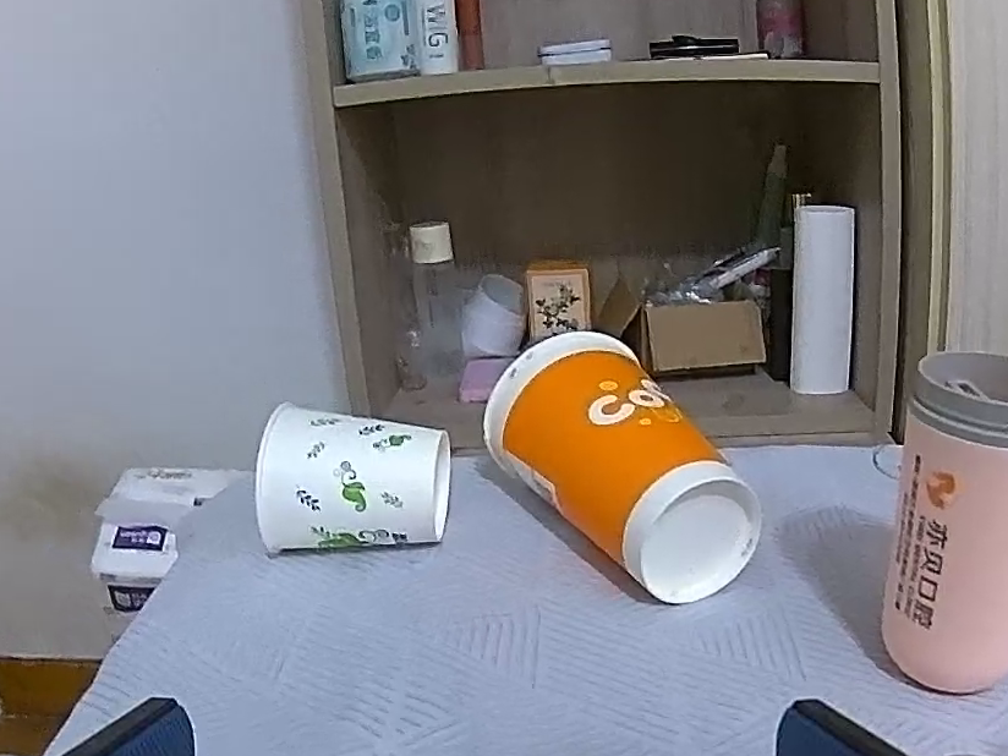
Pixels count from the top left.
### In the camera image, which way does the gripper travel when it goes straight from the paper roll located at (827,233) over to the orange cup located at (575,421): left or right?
left

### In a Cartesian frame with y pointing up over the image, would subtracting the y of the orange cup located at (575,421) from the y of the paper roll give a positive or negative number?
positive

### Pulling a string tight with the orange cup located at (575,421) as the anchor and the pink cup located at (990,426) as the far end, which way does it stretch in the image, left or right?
right

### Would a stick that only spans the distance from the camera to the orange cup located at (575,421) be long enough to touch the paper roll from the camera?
no

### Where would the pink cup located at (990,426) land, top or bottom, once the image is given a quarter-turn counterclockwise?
top

